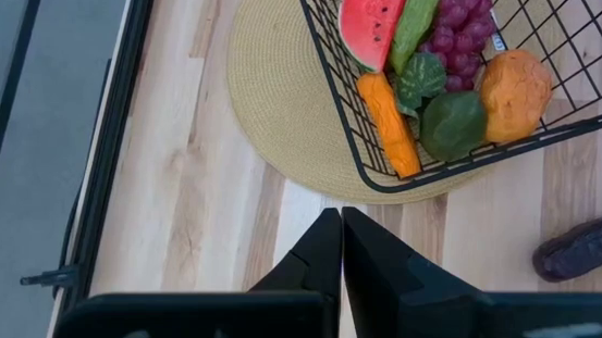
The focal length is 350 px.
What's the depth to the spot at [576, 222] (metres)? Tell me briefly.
The spot at [576, 222] lies at roughly 0.332m from the camera.

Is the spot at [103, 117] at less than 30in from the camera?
Yes.

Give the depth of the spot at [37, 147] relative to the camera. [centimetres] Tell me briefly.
The spot at [37, 147] appears at a camera distance of 157.6cm.

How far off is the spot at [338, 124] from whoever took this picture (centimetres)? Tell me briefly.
In camera coordinates, the spot at [338, 124] has a depth of 39.8cm.

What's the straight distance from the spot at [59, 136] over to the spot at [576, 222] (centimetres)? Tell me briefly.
The distance of the spot at [59, 136] from the spot at [576, 222] is about 182.2cm.

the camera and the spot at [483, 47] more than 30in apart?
No.

